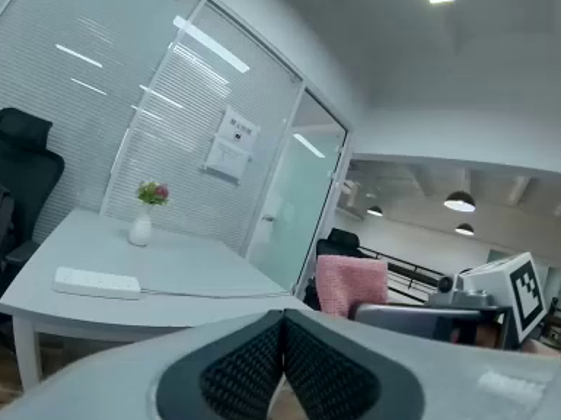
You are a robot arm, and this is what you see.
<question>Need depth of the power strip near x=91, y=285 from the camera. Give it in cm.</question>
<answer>Approximately 42cm.</answer>
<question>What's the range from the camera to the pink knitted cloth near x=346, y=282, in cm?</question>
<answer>Approximately 16cm.</answer>
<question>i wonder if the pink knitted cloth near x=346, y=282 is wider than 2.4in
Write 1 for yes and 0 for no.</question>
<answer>0</answer>
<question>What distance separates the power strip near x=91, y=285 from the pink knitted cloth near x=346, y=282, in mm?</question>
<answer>Approximately 615mm.</answer>
